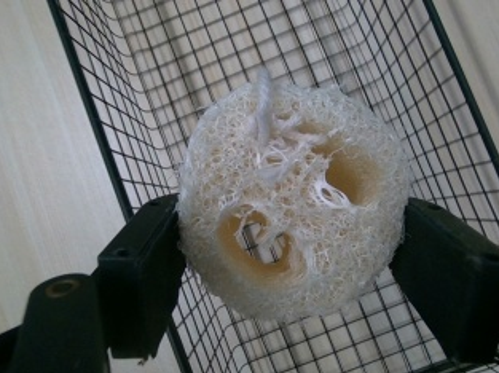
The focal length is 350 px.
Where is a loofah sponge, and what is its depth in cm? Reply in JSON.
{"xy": [290, 203], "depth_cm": 8.2}
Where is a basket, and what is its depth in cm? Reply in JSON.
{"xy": [161, 54], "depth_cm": 22.6}
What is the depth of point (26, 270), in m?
0.23
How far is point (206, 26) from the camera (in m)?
0.22
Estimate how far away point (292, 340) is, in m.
0.21
